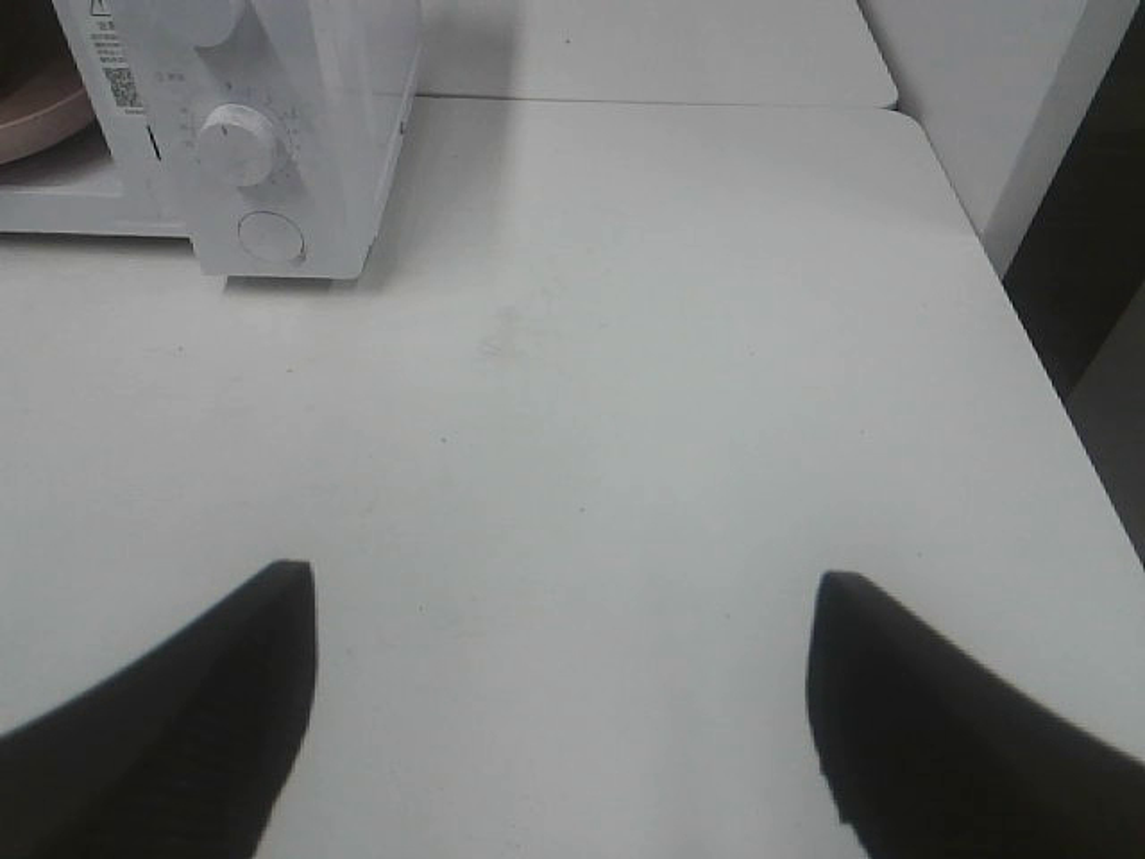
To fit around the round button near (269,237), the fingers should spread 36 millimetres.
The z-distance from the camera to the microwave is 440 millimetres.
